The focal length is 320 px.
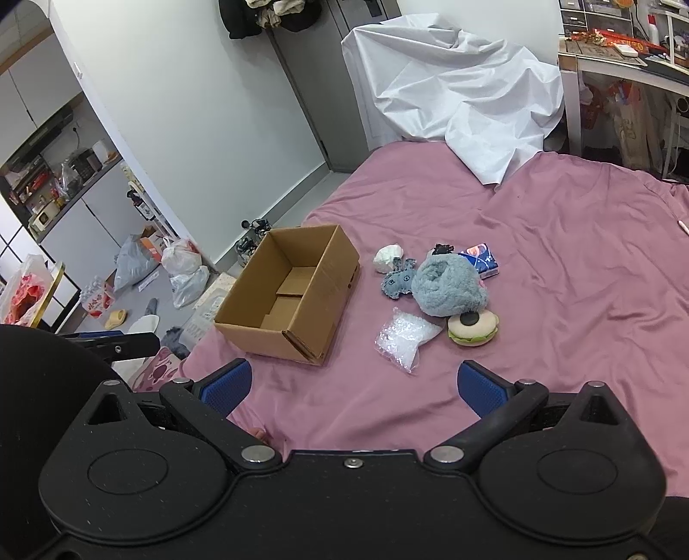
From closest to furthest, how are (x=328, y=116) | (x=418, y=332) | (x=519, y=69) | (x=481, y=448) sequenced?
(x=481, y=448) → (x=418, y=332) → (x=519, y=69) → (x=328, y=116)

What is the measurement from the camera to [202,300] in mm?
1427

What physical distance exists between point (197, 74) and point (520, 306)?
1572 mm

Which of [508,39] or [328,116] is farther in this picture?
[328,116]

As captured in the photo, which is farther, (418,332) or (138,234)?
(138,234)

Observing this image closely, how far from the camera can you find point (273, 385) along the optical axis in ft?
1.528

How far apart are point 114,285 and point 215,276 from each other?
39.75 inches

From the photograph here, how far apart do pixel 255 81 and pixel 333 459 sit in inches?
69.72

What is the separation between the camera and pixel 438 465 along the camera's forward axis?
0.175ft

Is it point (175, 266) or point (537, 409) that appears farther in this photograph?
point (175, 266)

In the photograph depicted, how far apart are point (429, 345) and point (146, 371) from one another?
1247 mm

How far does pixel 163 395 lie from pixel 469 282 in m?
0.346

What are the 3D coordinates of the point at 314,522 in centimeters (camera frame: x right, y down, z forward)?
(-0.6, 3.7, 4.0)

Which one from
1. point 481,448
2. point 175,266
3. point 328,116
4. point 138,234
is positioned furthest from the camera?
point 138,234

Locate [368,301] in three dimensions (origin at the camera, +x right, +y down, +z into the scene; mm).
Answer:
(24, 27, 500)

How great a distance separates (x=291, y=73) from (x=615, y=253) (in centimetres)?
173.6

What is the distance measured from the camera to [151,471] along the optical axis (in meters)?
0.043

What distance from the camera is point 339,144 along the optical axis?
173.3 centimetres

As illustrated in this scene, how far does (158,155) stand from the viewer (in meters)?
1.161

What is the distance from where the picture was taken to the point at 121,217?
2019 millimetres

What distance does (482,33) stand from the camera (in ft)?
2.562

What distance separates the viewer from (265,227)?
4.958 feet

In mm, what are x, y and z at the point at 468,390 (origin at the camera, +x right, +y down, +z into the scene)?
(46, 43, 117)
